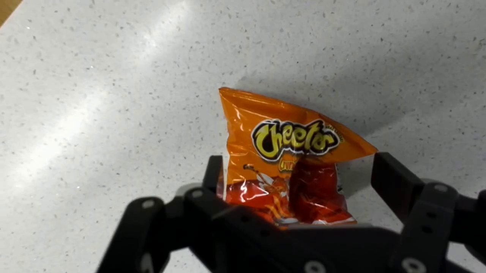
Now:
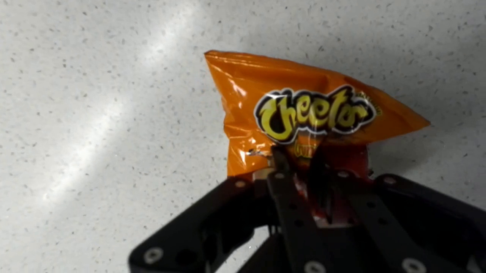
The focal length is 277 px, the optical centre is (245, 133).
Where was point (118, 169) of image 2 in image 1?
[145, 172]
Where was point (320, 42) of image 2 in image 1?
[320, 90]
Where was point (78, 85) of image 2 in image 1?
[123, 101]
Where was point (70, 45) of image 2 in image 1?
[121, 69]
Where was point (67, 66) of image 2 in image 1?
[116, 85]
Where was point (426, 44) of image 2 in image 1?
[396, 101]
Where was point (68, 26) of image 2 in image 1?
[122, 54]
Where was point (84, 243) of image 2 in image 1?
[106, 231]
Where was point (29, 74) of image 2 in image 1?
[81, 88]
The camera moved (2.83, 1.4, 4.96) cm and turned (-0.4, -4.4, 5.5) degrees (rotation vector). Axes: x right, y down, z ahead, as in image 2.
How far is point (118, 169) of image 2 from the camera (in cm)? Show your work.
Same point in image 1: (145, 172)
Lens distortion: small
Corrected for the turn = (145, 172) rotated by (0.4, 4.4, -5.5) degrees = (172, 177)
Parallax in x = 172 - 118 = 54 px
Pixels from centre = 172 - 245 = -73 px
Depth = (focal length * move right - pixels from centre * move ahead) / parallax = (277 * 2.83 - (-73) * 4.96) / 54 = (783.91 - (-362.08)) / 54 = 1145.99 / 54 = 21.2 cm
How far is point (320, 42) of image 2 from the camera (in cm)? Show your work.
Same point in image 1: (320, 90)
Lens distortion: small
Corrected for the turn = (320, 90) rotated by (0.4, 4.4, -5.5) degrees = (339, 79)
Parallax in y = 79 - 42 = 37 px
Pixels from centre = 79 - 133 = -54 px
Depth = (focal length * move down - pixels from centre * move ahead) / parallax = (277 * 1.4 - (-54) * 4.96) / 37 = (387.8 - (-267.84)) / 37 = 655.64 / 37 = 17.7 cm
